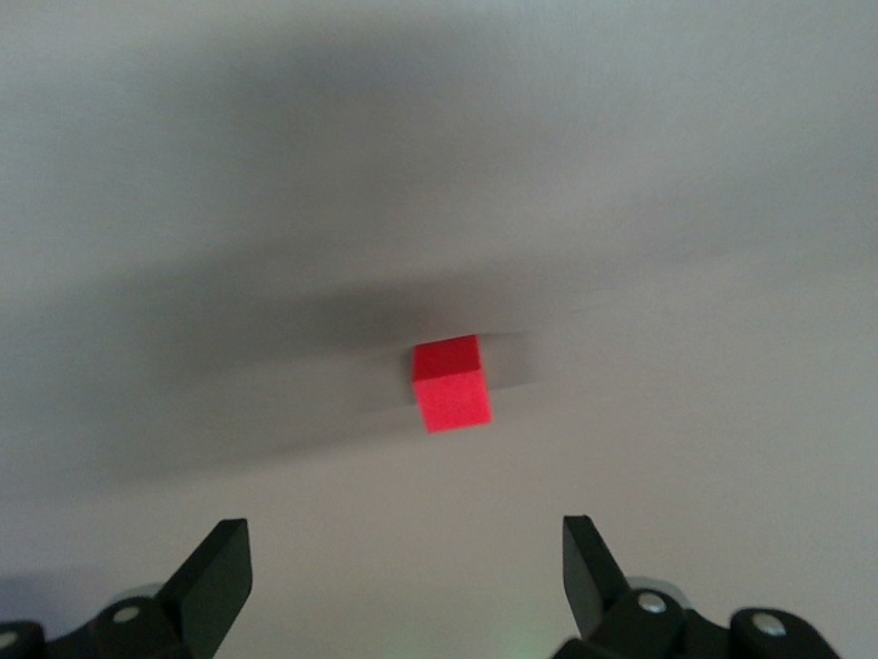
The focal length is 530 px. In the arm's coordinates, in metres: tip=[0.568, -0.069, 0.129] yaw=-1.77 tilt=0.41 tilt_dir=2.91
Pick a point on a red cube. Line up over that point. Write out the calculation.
Red cube: pixel (449, 383)
Where the gripper would land: (422, 311)
Error right in the image: about 0.015 m
Error up in the image: about -0.023 m
Image right, in the arm's axes = (cos(yaw), sin(yaw)) = (cos(-1.77), sin(-1.77)) = (-0.198, -0.980)
Image up, in the arm's axes = (-sin(yaw), cos(yaw)) = (0.980, -0.198)
Move = error right * image right + error up * image up = 0.015 * (-0.198, -0.980) + (-0.023) * (0.980, -0.198) = (-0.026, -0.010) m
Target = tip + move = (0.568, -0.069) + (-0.026, -0.010) = (0.542, -0.079) m
Distance to move = sqrt((-0.026)^2 + (-0.010)^2) = 0.028 m
Lined up already (within 0.02 m)? 0.028 >= 0.02, so no
